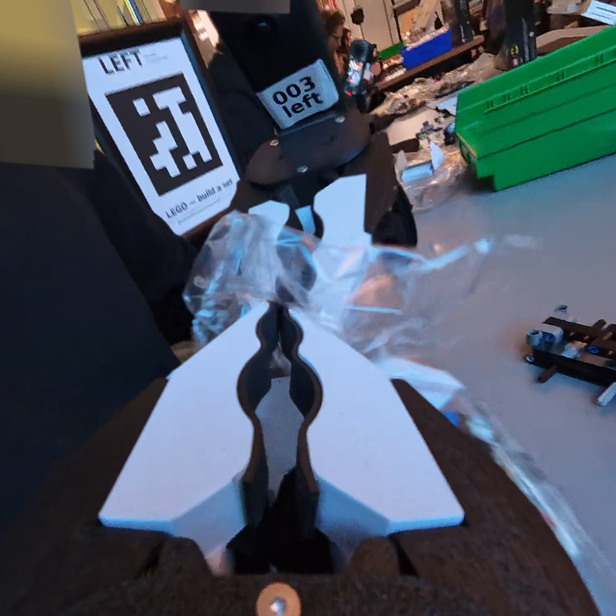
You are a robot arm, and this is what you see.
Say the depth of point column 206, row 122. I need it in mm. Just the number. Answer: 688
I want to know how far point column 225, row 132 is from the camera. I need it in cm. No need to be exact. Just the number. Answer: 72
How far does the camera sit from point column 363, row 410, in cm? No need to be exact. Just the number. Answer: 9
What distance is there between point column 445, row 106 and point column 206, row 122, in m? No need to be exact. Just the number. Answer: 0.83
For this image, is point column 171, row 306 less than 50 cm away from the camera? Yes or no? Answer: Yes
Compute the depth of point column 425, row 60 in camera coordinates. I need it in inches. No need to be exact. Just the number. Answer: 103
